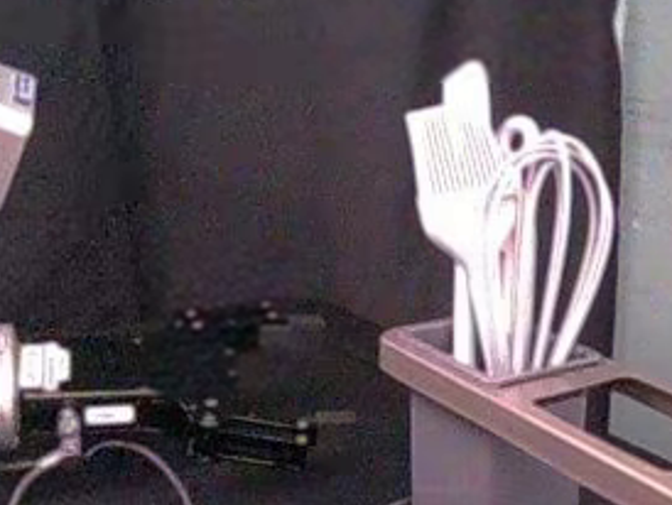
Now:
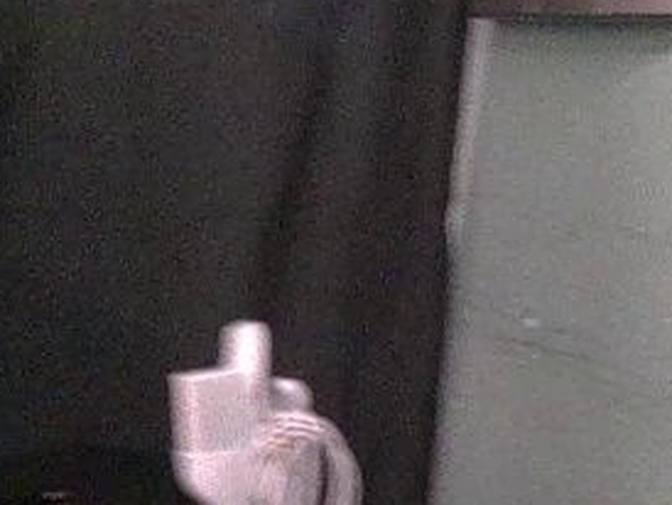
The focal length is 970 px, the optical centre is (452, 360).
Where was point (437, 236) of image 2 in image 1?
[606, 38]
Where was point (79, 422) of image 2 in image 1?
[259, 273]
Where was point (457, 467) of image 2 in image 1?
[640, 290]
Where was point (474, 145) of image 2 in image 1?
out of view
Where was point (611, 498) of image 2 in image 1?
out of view
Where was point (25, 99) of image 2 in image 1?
out of view
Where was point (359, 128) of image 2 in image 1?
out of view
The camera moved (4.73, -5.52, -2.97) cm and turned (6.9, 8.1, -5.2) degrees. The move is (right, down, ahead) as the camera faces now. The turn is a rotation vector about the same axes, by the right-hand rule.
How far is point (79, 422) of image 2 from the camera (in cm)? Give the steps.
Match in image 1: (259, 273)
Lens distortion: small
Corrected for the turn = (259, 273) rotated by (-6.9, -8.1, 5.2) degrees = (116, 365)
Disparity in y = 365 − 422 = -57 px
Pixels from centre = 365 − 360 = 5 px
Depth = (focal length × move down − pixels from centre × move ahead) ÷ disparity = (970 × (-5.52) − 5 × (-2.97)) ÷ (-57) = (-5354.4 − (-14.85)) ÷ (-57) = -5339.55 ÷ (-57) = 93.7 cm
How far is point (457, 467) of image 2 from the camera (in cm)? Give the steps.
Match in image 1: (640, 290)
Lens distortion: small
Corrected for the turn = (640, 290) rotated by (-6.9, -8.1, 5.2) degrees = (501, 418)
Disparity in y = 418 − 467 = -49 px
Pixels from centre = 418 − 360 = 58 px
Depth = (focal length × move down − pixels from centre × move ahead) ÷ disparity = (970 × (-5.52) − 58 × (-2.97)) ÷ (-49) = (-5354.4 − (-172.26)) ÷ (-49) = -5182.14 ÷ (-49) = 105.8 cm
